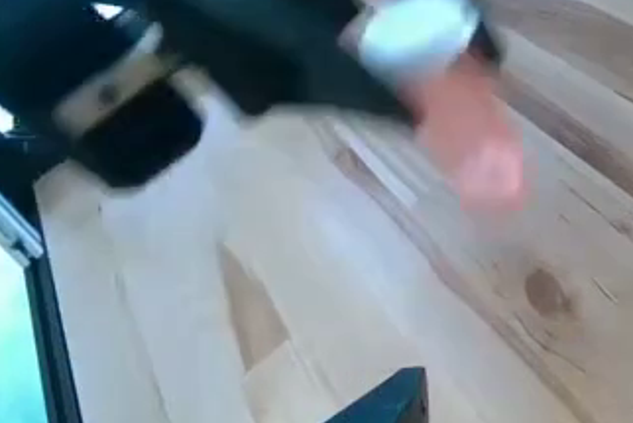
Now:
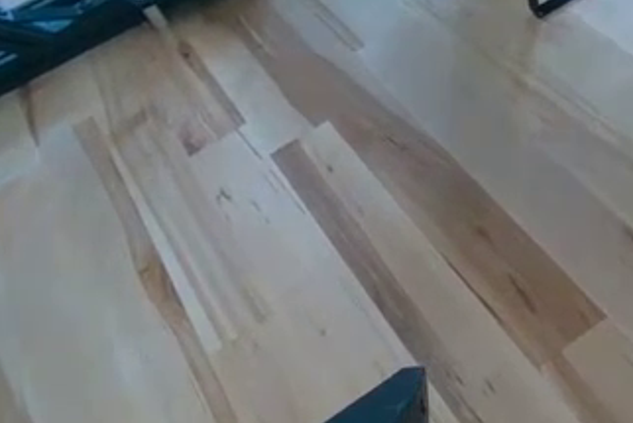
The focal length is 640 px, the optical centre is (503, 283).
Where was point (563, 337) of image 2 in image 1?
out of view
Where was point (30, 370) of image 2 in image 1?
[254, 248]
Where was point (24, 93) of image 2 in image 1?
hidden
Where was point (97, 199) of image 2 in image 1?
[284, 114]
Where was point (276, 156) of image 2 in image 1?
hidden
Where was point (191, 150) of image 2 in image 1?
hidden
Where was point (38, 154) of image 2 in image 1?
hidden
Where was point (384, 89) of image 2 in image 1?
out of view
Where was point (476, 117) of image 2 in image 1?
out of view
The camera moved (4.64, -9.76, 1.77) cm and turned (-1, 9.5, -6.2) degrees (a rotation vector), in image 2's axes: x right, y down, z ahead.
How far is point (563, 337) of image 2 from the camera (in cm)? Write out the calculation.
In image 1: out of view, so can't triangulate
Depth ≈ 31.3 cm
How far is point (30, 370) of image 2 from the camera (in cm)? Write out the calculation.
In image 1: (254, 248)
Lens distortion: too large to triangulate
Depth ≈ 35.1 cm
